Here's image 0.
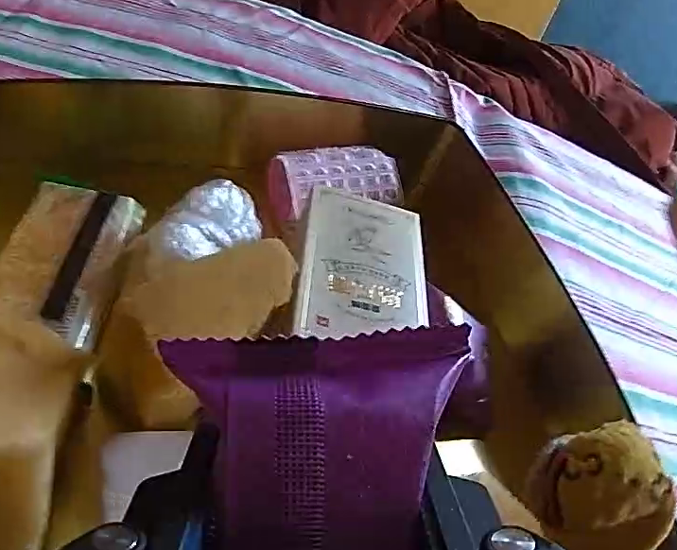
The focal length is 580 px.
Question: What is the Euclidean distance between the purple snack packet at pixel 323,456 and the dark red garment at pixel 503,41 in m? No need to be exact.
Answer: 0.64 metres

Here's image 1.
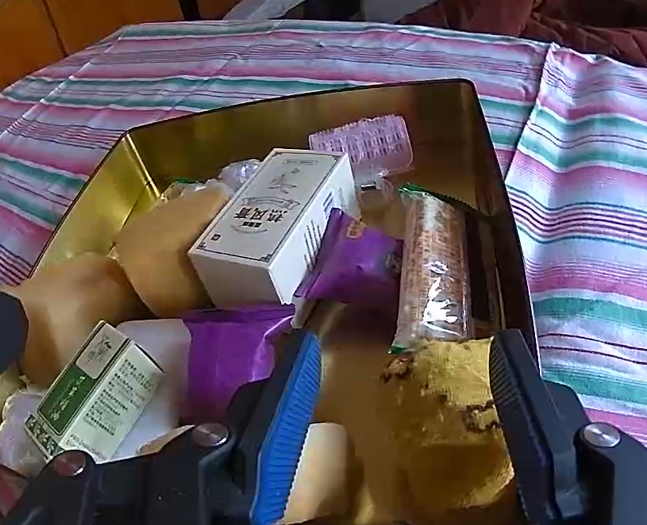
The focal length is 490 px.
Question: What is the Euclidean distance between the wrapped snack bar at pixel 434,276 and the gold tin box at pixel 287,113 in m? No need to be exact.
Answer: 0.19 metres

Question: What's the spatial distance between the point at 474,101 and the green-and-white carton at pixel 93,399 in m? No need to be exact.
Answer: 0.28 metres

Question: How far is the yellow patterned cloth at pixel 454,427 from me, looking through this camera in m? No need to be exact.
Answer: 0.14 metres

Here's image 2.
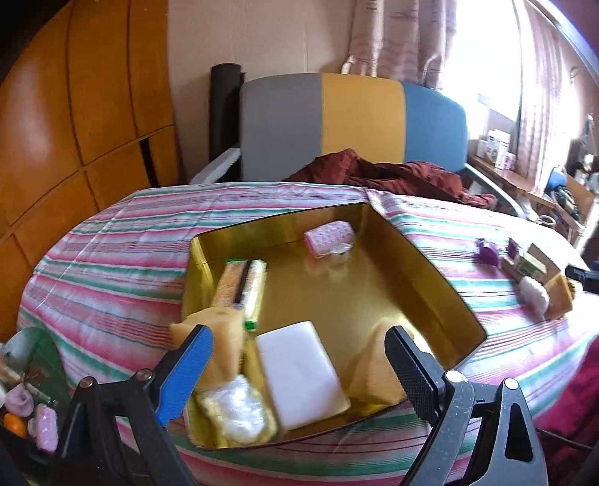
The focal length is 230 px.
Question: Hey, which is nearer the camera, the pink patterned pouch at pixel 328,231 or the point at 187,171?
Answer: the pink patterned pouch at pixel 328,231

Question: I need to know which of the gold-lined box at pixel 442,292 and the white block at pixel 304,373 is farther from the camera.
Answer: the gold-lined box

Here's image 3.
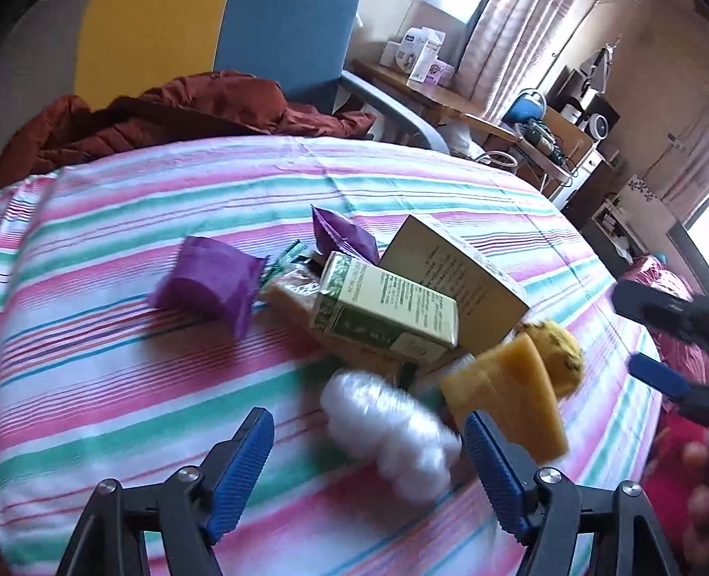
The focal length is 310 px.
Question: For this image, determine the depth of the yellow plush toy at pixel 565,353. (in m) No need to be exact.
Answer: 0.15 metres

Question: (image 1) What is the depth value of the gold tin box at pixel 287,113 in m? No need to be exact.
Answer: 0.34 metres

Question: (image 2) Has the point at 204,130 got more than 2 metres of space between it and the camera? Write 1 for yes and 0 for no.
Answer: 0

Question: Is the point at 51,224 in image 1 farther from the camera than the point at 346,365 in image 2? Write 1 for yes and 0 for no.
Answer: 1

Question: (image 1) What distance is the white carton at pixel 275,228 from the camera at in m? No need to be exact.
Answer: 0.24 metres

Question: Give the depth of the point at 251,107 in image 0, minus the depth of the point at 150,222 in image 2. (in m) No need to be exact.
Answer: -0.16 metres

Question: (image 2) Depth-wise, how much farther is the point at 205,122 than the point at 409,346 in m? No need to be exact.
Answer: 1.02 metres

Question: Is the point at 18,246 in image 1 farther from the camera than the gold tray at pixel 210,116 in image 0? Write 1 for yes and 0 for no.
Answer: 1

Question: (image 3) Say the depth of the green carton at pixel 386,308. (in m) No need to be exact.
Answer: 0.15 metres

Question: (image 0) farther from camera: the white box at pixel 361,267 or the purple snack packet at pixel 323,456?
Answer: the white box

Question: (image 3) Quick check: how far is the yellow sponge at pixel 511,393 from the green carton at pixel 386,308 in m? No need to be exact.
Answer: 0.08 metres

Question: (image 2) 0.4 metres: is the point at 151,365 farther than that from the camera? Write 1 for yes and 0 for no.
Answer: 0

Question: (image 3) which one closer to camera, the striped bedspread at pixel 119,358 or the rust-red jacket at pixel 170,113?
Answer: the striped bedspread

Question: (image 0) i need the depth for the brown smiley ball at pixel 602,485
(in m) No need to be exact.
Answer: 0.18 metres

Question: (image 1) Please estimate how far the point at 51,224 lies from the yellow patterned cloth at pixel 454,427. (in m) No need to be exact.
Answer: 0.40 metres

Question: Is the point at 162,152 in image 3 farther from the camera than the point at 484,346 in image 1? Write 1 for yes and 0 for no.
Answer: 1

